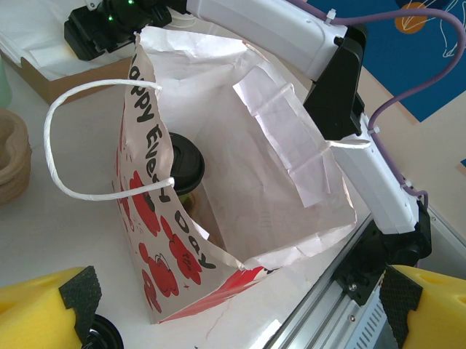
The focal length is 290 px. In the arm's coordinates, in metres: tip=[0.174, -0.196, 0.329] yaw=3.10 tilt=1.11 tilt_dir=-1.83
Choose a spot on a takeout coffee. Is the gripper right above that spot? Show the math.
Takeout coffee: at (186, 164)
Going straight down, the gripper lands at: (129, 348)
Error right in the picture: about 0.014 m
Error up in the picture: about 0.178 m
Picture right, in the arm's axes = (cos(yaw), sin(yaw)) = (cos(3.10), sin(3.10)) = (-0.999, 0.042)
Picture up, in the arm's axes = (-sin(yaw), cos(yaw)) = (-0.042, -0.999)
Move = error right * picture right + error up * picture up = 0.014 * (-0.999, 0.042) + 0.178 * (-0.042, -0.999) = (-0.021, -0.177) m
New position = tip + move = (0.174, -0.196) + (-0.021, -0.177) = (0.153, -0.373) m
Length of the move = sqrt((-0.021)^2 + (-0.177)^2) = 0.178 m
Lined up (within 0.02 m)? 0.178 >= 0.02, so no
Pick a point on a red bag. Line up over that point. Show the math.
Red bag: at (156, 246)
Going straight down, the gripper lands at: (129, 348)
Error right in the picture: about -0.008 m, after correcting for the viewing angle (in raw pixels, the point is right of the landing spot)
Error up in the picture: about 0.067 m
Picture right, in the arm's axes = (cos(yaw), sin(yaw)) = (cos(3.10), sin(3.10)) = (-0.999, 0.042)
Picture up, in the arm's axes = (-sin(yaw), cos(yaw)) = (-0.042, -0.999)
Move = error right * picture right + error up * picture up = -0.008 * (-0.999, 0.042) + 0.067 * (-0.042, -0.999) = (0.005, -0.067) m
New position = tip + move = (0.174, -0.196) + (0.005, -0.067) = (0.179, -0.263) m
Length of the move = sqrt(0.005^2 + (-0.067)^2) = 0.067 m
Lined up to begin with (within 0.02 m)? 0.067 >= 0.02, so no
